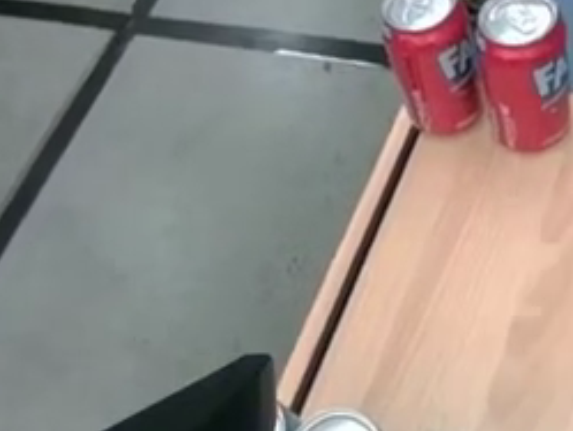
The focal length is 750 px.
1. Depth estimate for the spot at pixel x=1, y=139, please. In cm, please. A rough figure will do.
It's about 222 centimetres away.
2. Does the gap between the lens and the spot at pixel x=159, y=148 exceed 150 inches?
No
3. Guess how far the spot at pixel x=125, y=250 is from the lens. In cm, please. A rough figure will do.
I'd say 186 centimetres.
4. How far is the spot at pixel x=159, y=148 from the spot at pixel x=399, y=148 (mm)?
approx 1400 millimetres
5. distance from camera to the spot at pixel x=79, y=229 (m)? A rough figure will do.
Roughly 1.95 metres.
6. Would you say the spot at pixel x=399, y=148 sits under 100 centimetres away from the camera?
Yes
